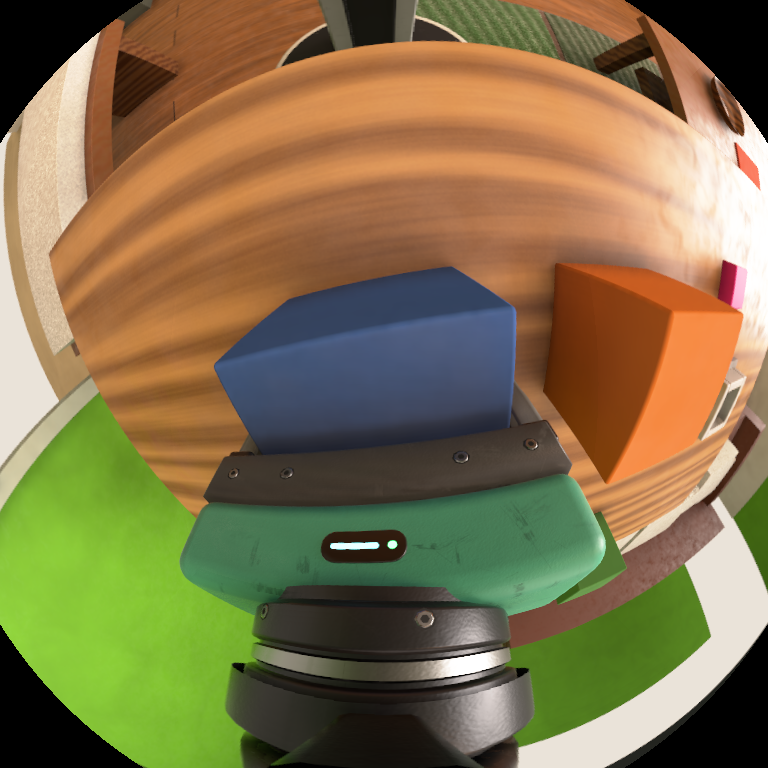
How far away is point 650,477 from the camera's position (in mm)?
268

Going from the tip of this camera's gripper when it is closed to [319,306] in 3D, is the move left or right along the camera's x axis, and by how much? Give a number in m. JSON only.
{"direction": "left", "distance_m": 0.028}

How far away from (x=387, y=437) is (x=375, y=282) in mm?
79

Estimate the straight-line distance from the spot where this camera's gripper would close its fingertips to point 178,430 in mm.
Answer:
214

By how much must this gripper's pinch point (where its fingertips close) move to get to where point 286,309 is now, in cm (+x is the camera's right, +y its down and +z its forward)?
(-4.8, -2.8, -4.3)

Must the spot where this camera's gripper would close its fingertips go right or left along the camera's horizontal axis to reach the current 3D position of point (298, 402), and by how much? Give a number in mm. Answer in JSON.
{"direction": "left", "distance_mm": 29}

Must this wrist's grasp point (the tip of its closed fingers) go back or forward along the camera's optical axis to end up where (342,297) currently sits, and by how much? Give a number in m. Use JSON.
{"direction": "back", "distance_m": 0.050}

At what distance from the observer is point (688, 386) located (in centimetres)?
7.1

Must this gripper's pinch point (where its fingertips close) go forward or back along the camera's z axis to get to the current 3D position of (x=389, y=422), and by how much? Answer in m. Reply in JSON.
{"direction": "back", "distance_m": 0.075}

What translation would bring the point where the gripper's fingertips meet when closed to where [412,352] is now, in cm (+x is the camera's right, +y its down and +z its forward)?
(0.7, -0.1, -8.9)

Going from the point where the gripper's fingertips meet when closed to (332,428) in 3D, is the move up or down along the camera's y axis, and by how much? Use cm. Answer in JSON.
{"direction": "down", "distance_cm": 2.3}

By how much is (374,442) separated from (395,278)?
0.082m

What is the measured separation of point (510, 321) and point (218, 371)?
0.304 ft

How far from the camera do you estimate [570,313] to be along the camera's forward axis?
129 millimetres

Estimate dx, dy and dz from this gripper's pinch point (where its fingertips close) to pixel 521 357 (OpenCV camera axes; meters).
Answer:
(0.092, -0.010, 0.004)

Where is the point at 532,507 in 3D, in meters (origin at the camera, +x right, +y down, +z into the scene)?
(0.034, 0.028, 0.051)

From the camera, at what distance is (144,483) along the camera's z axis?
1.049 metres

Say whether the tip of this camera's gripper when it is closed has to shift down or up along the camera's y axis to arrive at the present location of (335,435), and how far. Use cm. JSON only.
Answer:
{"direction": "down", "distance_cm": 2.5}

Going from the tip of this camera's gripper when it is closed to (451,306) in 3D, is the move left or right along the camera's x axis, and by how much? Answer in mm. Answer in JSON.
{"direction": "right", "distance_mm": 19}

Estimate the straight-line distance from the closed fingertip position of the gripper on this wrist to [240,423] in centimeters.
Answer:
13.2
